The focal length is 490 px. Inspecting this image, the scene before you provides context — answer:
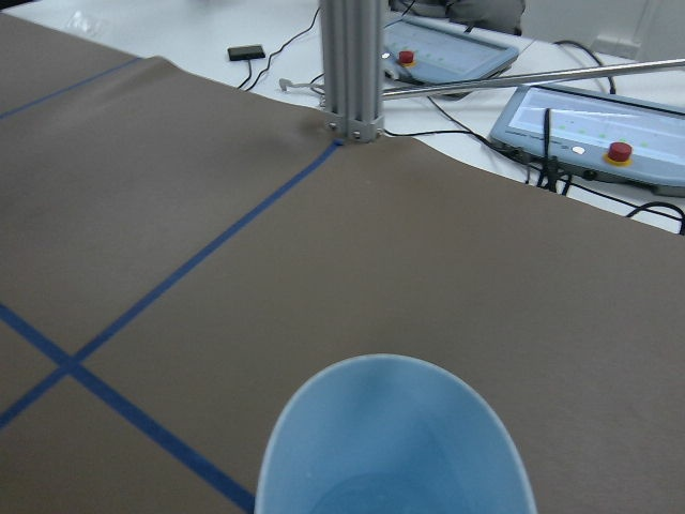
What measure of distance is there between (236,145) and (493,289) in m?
0.33

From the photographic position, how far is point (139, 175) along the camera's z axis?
0.52 metres

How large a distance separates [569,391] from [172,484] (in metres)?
0.26

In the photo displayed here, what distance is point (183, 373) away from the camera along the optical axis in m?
0.35

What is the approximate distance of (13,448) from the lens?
308mm

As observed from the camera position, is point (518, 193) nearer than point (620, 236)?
No

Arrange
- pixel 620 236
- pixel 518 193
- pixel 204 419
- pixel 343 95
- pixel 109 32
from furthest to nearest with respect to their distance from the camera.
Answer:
pixel 109 32, pixel 343 95, pixel 518 193, pixel 620 236, pixel 204 419

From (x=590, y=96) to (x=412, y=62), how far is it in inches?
12.02

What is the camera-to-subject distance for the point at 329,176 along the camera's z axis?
0.52 m

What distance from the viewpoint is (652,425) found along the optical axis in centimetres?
31.6

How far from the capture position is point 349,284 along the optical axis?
0.41 meters

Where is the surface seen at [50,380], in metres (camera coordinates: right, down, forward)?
(-0.204, 0.088, 0.344)

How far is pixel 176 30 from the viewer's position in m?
1.12

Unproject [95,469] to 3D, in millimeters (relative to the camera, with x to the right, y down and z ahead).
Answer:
(-150, 130, 299)

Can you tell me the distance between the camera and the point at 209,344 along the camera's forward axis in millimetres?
365

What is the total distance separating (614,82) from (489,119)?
271mm

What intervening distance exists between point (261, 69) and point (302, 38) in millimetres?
171

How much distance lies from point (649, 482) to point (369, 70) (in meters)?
0.42

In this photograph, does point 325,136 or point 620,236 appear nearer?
point 620,236

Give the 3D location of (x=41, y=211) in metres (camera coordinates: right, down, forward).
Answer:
(-0.294, -0.042, 0.480)

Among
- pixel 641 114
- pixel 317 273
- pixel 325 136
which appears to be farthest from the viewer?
pixel 641 114

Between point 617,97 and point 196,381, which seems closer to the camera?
point 196,381

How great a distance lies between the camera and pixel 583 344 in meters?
0.36
